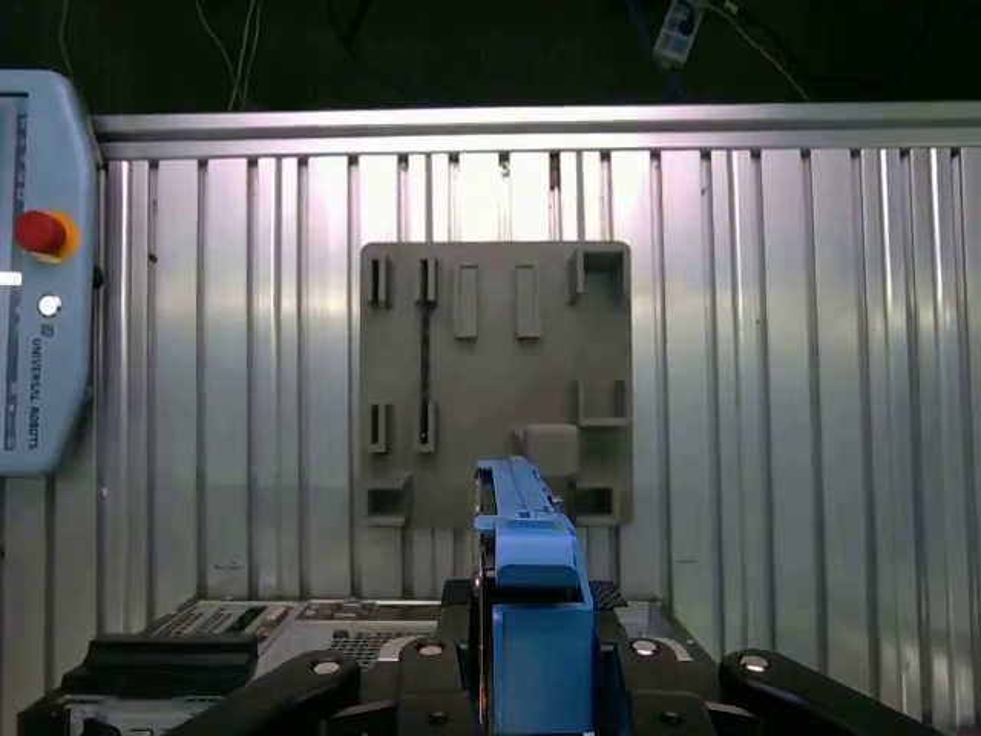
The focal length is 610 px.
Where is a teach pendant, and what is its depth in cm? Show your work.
Pixel: (39, 278)
Opposite edges: (49, 71), (49, 473)
Span in the image = 473 - 71 = 402 px
Physical span ≈ 29.5 cm
Distance from the camera = focal length * physical span / span in the image = 610 * 29.5 / 402 = 44.8 cm
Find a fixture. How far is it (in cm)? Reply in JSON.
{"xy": [491, 385], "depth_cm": 46.4}
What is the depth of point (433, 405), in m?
0.443
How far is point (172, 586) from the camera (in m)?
0.470
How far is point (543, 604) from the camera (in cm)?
13.1
